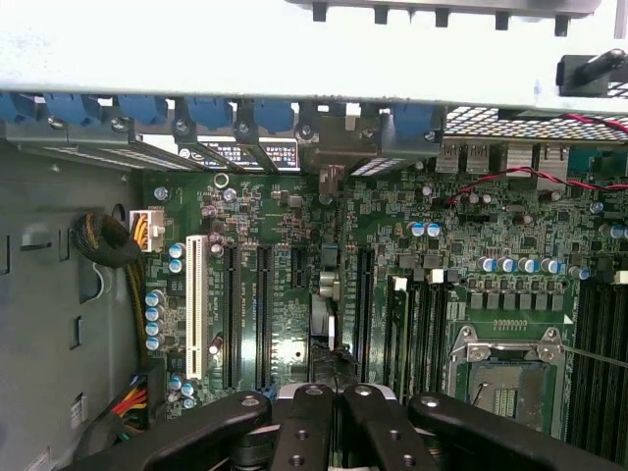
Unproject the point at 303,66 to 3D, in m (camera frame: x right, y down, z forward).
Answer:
(-0.002, -0.038, 0.084)

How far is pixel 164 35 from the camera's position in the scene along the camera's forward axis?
0.083 meters

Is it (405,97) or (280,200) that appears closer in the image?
(405,97)

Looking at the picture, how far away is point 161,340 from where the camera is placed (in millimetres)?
237

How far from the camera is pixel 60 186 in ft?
0.543

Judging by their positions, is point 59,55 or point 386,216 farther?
point 386,216

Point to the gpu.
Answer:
[326, 334]

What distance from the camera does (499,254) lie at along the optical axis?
0.241 m

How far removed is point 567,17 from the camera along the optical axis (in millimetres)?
250

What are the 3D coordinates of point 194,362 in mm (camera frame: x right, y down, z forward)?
(-71, 73, 230)

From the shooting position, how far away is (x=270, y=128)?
12.0cm

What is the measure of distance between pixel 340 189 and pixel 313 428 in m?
0.159

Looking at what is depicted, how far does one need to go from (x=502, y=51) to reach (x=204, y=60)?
0.066 m

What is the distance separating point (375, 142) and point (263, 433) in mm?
92

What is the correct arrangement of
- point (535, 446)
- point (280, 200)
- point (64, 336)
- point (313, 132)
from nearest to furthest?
point (535, 446) → point (313, 132) → point (64, 336) → point (280, 200)

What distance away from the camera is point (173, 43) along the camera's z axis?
83mm

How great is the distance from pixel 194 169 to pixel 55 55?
13.9 centimetres

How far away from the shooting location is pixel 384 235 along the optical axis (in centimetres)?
23.9

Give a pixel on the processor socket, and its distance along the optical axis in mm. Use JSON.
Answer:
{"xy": [505, 379], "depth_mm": 246}
